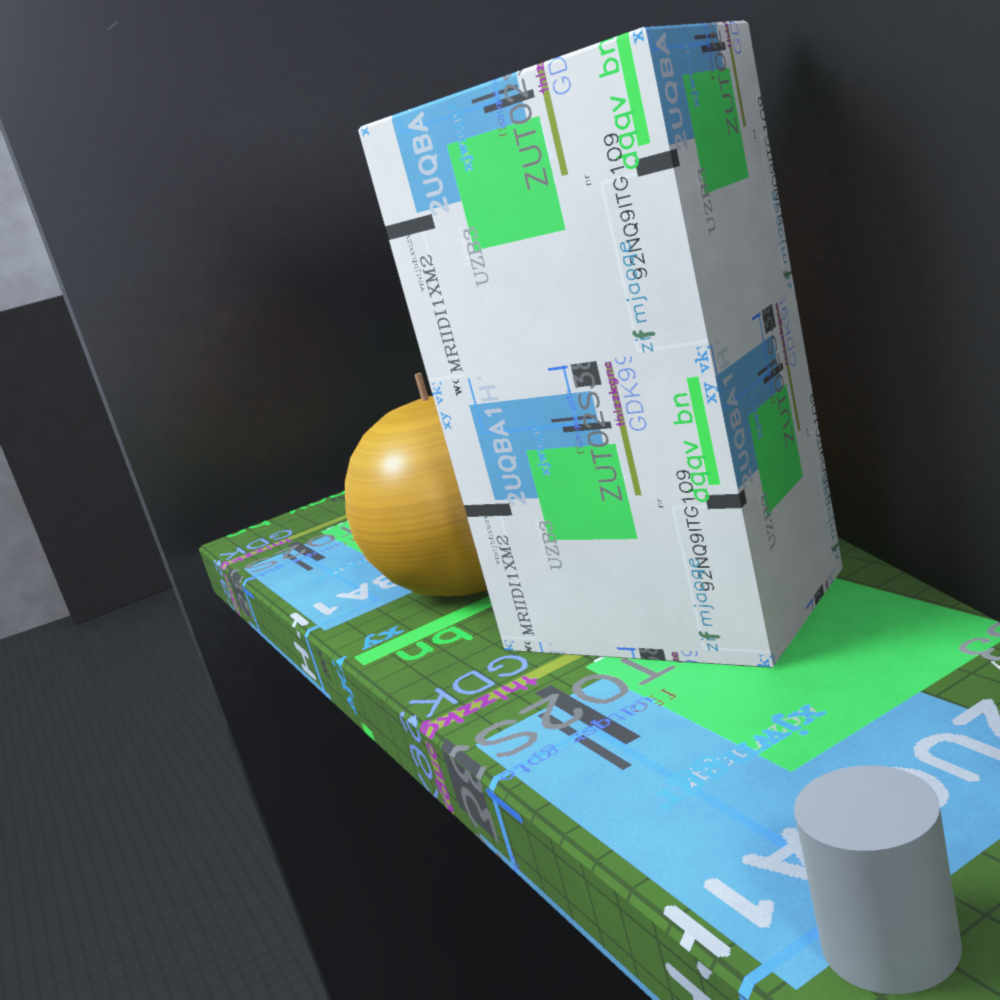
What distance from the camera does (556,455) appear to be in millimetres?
295

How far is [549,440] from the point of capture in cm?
29.5

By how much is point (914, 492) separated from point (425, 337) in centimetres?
15.0

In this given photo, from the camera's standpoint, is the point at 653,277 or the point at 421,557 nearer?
the point at 653,277

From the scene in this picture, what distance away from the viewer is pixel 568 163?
25.9cm

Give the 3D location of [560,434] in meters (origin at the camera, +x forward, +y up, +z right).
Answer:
(0.292, 0.019, 0.017)

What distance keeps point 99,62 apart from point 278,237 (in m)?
0.136

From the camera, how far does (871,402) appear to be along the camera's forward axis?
1.004ft

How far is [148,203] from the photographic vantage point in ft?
1.985

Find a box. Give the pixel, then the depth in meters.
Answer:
[617, 347], 0.271 meters

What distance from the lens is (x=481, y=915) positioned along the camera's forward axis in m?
0.786

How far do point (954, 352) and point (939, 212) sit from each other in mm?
35

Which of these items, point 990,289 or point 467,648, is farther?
point 467,648

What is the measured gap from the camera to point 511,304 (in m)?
0.284

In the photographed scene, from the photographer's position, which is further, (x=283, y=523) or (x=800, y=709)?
(x=283, y=523)

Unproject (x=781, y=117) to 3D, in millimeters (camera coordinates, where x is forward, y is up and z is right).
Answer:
(307, 114, 84)

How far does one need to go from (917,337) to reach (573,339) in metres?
0.091

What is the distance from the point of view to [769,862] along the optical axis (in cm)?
21.0
